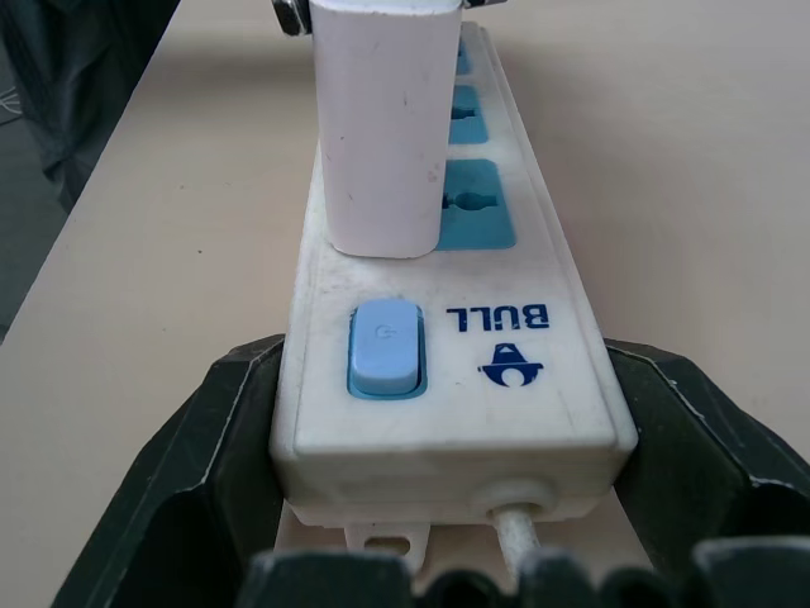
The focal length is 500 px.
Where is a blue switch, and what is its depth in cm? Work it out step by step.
Position in the image: (382, 346)
Opposite edges: (349, 347), (422, 347)
Size in the image = 422 − 349 = 73 px
True size ≈ 1.1 cm
Distance from the camera = focal length × true size ÷ size in the image = 500 × 1.1 ÷ 73 = 7.5 cm
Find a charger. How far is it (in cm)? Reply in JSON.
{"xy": [381, 127], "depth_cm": 8.0}
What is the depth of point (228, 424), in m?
0.07
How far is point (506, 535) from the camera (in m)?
0.08
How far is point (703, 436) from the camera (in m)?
0.06
